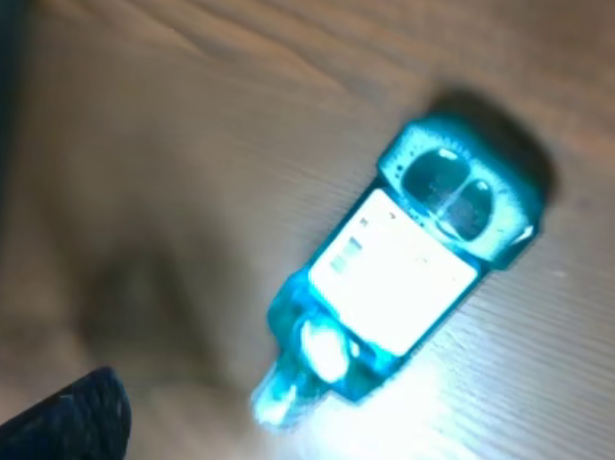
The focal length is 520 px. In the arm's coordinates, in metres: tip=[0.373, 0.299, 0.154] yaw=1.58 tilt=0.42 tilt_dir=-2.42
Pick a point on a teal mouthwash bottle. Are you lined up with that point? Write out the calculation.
Teal mouthwash bottle: at (436, 227)
Spot straight below the gripper: (462, 263)
Gap right in the image ≈ -0.011 m
Gap up in the image ≈ 0.015 m
Image right, in the arm's axes = (cos(yaw), sin(yaw)) = (cos(1.58), sin(1.58)) = (-0.009, 1.000)
Image up, in the arm's axes = (-sin(yaw), cos(yaw)) = (-1.000, -0.009)
Move = gap right × image right + gap up × image up = -0.011 × (-0.009, 1.000) + 0.015 × (-1.000, -0.009) = (-0.015, -0.011) m
Target = tip + move = (0.373, 0.299) + (-0.015, -0.011) = (0.358, 0.288) m
Length of the move = √((-0.015)² + (-0.011)²) = 0.019 m
Lined up (within 0.02 m)? 0.019 < 0.02, so yes
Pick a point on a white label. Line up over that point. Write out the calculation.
White label: at (390, 278)
Spot straight below the gripper: (462, 263)
Gap right in the image ≈ -0.031 m
Gap up in the image ≈ -0.009 m
Image right, in the arm's axes = (cos(yaw), sin(yaw)) = (cos(1.58), sin(1.58)) = (-0.009, 1.000)
Image up, in the arm's axes = (-sin(yaw), cos(yaw)) = (-1.000, -0.009)
Move = gap right × image right + gap up × image up = -0.031 × (-0.009, 1.000) + (-0.009) × (-1.000, -0.009) = (0.009, -0.031) m
Target = tip + move = (0.373, 0.299) + (0.009, -0.031) = (0.382, 0.268) m
Length of the move = √(0.009² + (-0.031)²) = 0.032 m
Lined up to begin with (within 0.02 m)? 0.032 ≥ 0.02, so no
